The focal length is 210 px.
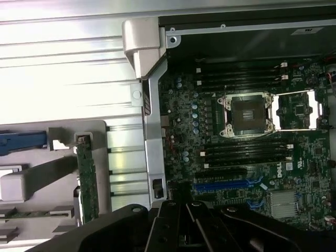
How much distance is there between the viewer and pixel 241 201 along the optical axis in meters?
0.36

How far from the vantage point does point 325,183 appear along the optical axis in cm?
36.0

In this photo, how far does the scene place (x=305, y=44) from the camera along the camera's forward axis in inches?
11.43

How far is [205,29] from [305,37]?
0.16m

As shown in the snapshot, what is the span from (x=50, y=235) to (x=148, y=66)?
1.174 ft

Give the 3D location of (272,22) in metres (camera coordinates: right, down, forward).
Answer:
(0.104, -0.105, 0.203)

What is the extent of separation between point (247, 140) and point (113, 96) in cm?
24.7

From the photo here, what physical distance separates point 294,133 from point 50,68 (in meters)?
0.45

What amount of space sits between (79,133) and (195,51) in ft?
0.71

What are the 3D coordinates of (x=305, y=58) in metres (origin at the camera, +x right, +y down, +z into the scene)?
(0.237, -0.120, 0.351)

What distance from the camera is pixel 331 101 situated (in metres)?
0.36

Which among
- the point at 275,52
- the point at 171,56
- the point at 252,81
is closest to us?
the point at 171,56

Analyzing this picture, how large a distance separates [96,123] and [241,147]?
0.841 ft

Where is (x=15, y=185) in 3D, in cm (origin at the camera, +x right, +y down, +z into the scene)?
(-16.7, 6.3, 22.5)

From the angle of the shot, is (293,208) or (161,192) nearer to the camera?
(161,192)

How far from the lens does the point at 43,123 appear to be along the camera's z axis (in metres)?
0.37

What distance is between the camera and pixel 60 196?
14.45 inches

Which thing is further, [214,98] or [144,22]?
[214,98]

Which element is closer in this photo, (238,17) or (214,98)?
(238,17)

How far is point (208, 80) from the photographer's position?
347 mm

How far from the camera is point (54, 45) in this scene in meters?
0.36

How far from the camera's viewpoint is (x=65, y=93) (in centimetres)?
36.8

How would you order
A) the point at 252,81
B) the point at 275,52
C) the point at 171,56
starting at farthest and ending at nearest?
the point at 252,81
the point at 275,52
the point at 171,56
